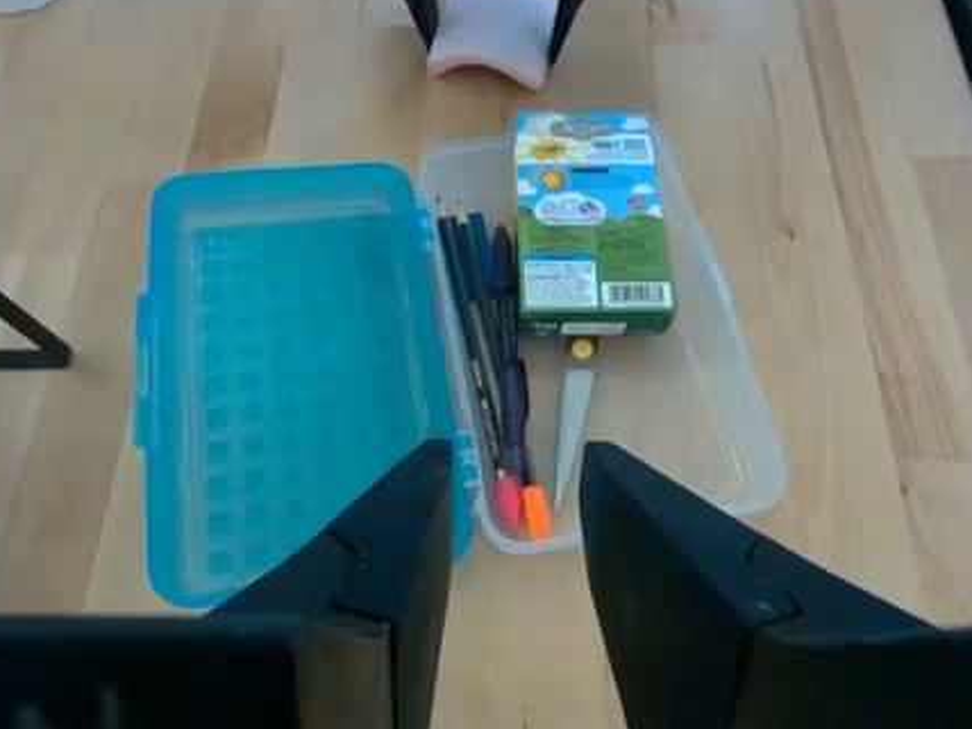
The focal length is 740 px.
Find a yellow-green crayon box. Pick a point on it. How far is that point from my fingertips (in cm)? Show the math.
Where the fingertips would meet: at (520, 481), depth: about 11.0 cm
Yellow-green crayon box: at (589, 200), depth: about 36.4 cm
Ahead = object depth - fingertip depth = 36.4 - 11.0 = 25.4 cm
Right of the fingertips: about 5.8 cm
Down from the fingertips: about -9.4 cm
Straight-line distance = sqrt(ahead^2 + right^2 + down^2) = sqrt(25.4^2 + 5.8^2 + (-9.4)^2) = 27.7 cm
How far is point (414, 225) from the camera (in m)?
0.388
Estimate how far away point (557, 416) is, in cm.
36.2
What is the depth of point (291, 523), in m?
0.336
